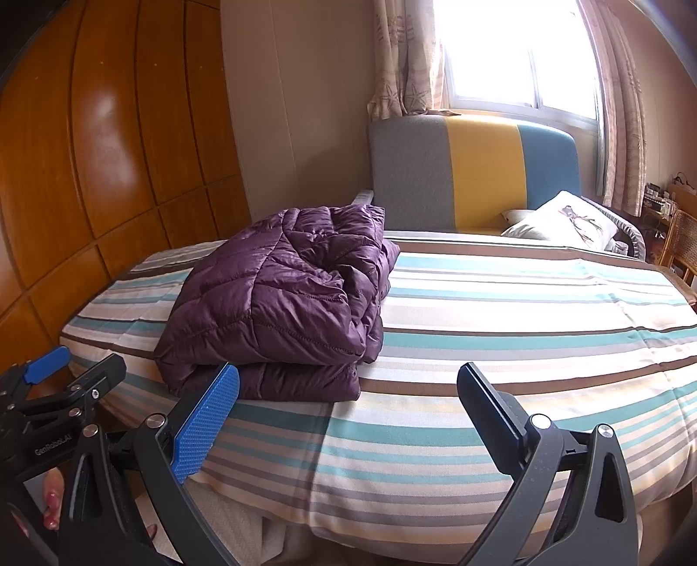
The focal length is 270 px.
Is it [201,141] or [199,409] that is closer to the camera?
[199,409]

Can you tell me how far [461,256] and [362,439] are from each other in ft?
1.01

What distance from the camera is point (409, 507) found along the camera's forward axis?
0.397 ft

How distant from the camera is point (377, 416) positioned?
18.8 cm

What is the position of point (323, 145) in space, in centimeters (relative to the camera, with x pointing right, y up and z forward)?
(-13.9, 80.5, 133.3)

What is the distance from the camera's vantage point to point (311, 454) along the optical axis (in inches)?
6.61

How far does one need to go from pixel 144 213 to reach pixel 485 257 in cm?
132.8

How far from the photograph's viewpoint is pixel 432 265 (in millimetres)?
372

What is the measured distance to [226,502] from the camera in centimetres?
13.2

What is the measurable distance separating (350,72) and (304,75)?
264mm

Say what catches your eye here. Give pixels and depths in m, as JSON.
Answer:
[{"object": "striped bed", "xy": [501, 314], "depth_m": 0.260}]

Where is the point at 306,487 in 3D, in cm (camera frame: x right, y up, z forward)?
(-2.8, -13.2, 14.4)

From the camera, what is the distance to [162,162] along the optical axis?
0.99 meters

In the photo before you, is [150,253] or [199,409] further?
[150,253]

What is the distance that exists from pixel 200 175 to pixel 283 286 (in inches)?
57.54

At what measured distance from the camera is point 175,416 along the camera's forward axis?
6.6cm

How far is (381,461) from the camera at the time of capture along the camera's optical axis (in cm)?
15.5

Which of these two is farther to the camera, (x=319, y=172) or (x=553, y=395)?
(x=319, y=172)
